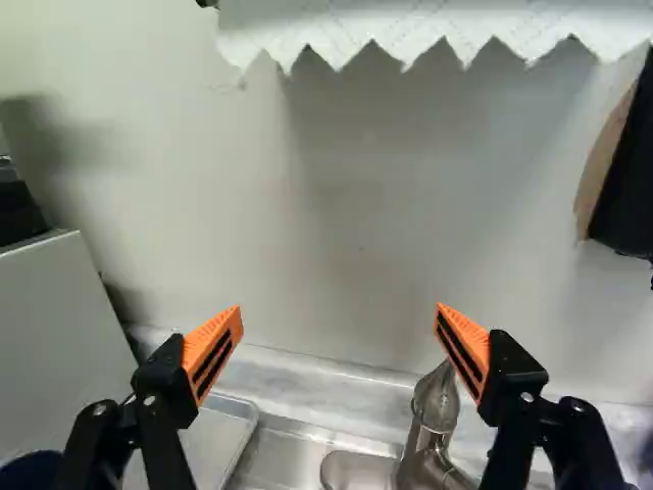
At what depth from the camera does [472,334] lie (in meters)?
0.14

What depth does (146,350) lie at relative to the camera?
1.533ft

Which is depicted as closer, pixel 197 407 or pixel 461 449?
pixel 197 407

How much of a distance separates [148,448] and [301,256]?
0.892ft

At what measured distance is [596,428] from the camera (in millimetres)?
89

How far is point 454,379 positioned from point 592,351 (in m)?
0.23

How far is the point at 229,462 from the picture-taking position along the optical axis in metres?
0.35

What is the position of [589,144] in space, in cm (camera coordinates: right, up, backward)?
(24.8, 10.8, -23.2)

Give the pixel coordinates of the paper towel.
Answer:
[408,19]

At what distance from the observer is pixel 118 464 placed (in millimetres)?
99

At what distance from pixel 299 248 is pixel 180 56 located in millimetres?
268

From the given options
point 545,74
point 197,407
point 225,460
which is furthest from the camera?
point 225,460

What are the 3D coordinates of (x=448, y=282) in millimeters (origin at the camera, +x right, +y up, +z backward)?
(146, -36, -316)

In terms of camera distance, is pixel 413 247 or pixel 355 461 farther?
pixel 355 461

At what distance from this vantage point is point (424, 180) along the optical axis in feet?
0.91

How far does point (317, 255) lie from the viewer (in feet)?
1.12

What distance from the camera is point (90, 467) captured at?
7.9 cm

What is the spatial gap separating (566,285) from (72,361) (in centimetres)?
65.1
